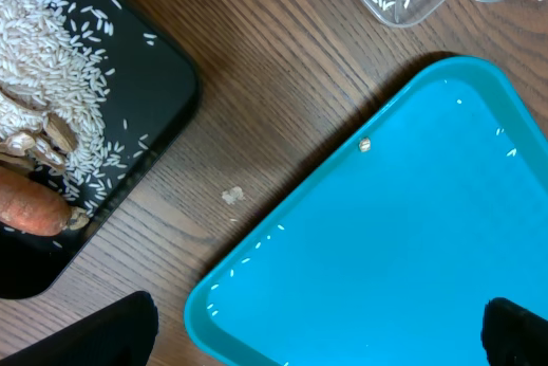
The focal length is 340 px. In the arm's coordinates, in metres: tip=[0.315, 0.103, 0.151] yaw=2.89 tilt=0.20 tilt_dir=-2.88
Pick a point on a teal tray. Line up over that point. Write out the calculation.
Teal tray: at (440, 221)
Where the gripper would land: (281, 158)
Offset right in the image ~ 0.128 m
Offset up in the image ~ -0.057 m
Image right, in the arm's axes = (cos(yaw), sin(yaw)) = (cos(2.89), sin(2.89)) = (-0.969, 0.249)
Image up, in the arm's axes = (-sin(yaw), cos(yaw)) = (-0.249, -0.969)
Move = offset right * image right + offset up * image up = 0.128 * (-0.969, 0.249) + (-0.057) * (-0.249, -0.969) = (-0.110, 0.087) m
Target = tip + move = (0.315, 0.103) + (-0.110, 0.087) = (0.205, 0.190) m
Distance to move = sqrt((-0.110)**2 + 0.087**2) = 0.140 m
Lined up before moving (within 0.02 m)? 0.140 >= 0.02, so no
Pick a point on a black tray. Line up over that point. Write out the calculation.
Black tray: at (154, 96)
Where the gripper would land: (281, 158)
Offset right in the image ~ -0.076 m
Offset up in the image ~ 0.043 m
Image right, in the arm's axes = (cos(yaw), sin(yaw)) = (cos(2.89), sin(2.89)) = (-0.969, 0.249)
Image up, in the arm's axes = (-sin(yaw), cos(yaw)) = (-0.249, -0.969)
Move = offset right * image right + offset up * image up = -0.076 * (-0.969, 0.249) + 0.043 * (-0.249, -0.969) = (0.063, -0.061) m
Target = tip + move = (0.315, 0.103) + (0.063, -0.061) = (0.378, 0.042) m
Distance to move = sqrt(0.063**2 + (-0.061)**2) = 0.088 m
Lined up before moving (within 0.02 m)? 0.088 >= 0.02, so no
